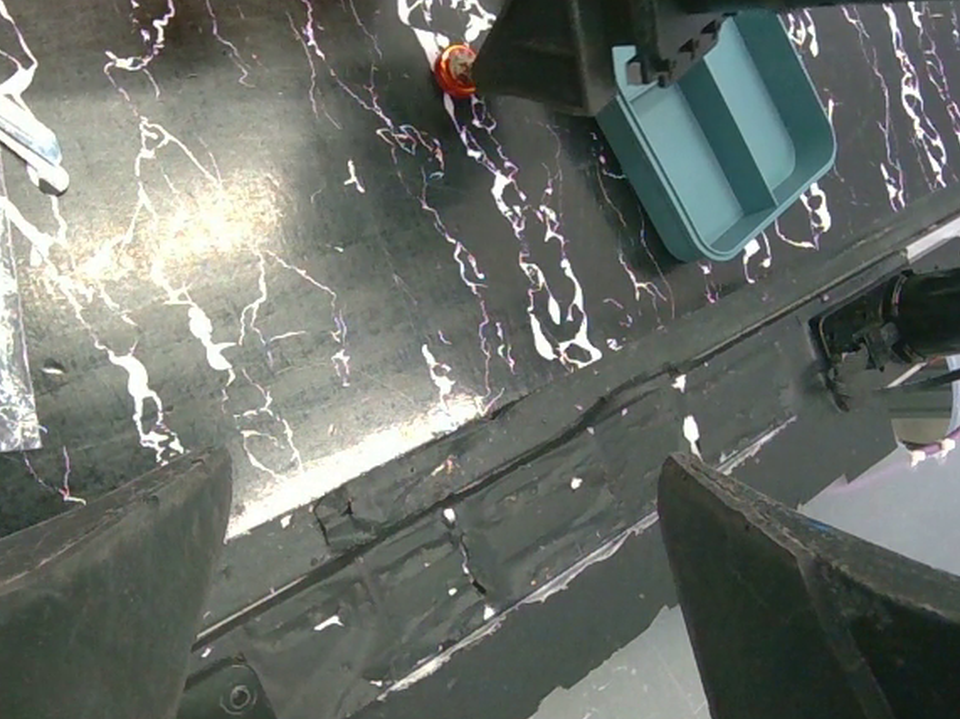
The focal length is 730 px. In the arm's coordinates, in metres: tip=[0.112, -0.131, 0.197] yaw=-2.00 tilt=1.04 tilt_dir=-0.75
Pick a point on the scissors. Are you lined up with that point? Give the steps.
Scissors: at (7, 120)
Going straight down, the gripper lands at: (240, 449)
Offset right in the picture ≈ -0.093 m
Offset up in the picture ≈ 0.127 m
Picture right, in the arm's axes = (cos(yaw), sin(yaw)) = (cos(-2.00), sin(-2.00)) = (-0.416, -0.909)
Picture up, in the arm's axes = (-sin(yaw), cos(yaw)) = (0.909, -0.416)
Move = offset right × picture right + offset up × picture up = -0.093 × (-0.416, -0.909) + 0.127 × (0.909, -0.416) = (0.154, 0.032) m
Goal = tip + move = (0.112, -0.131) + (0.154, 0.032) = (0.266, -0.099) m
Distance to move = √(0.154² + 0.032²) = 0.157 m
Lined up (within 0.02 m)? 0.157 ≥ 0.02, so no
